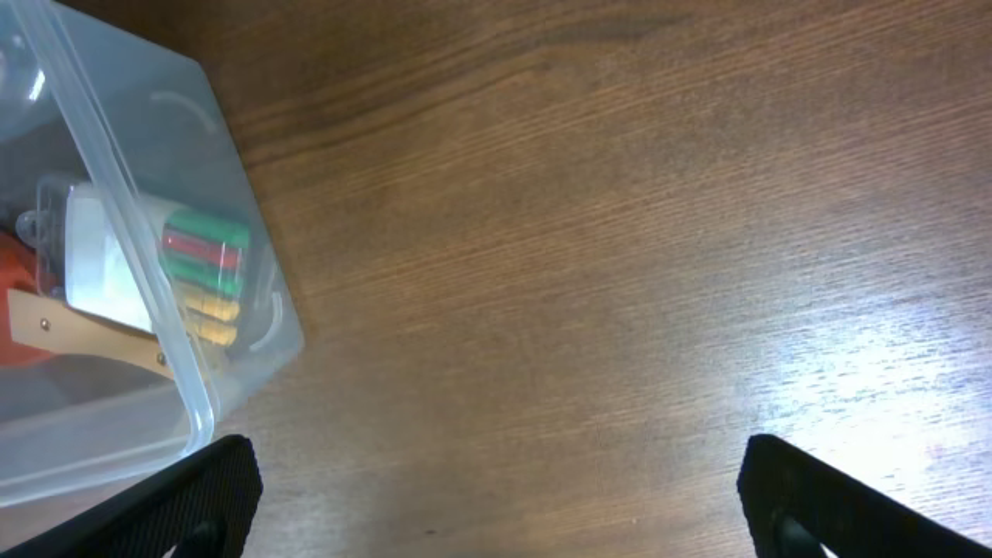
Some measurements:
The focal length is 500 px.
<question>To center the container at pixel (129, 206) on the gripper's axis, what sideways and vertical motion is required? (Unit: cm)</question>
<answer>left: 12.8, up: 2.1</answer>
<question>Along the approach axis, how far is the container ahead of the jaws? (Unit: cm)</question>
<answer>9.7</answer>
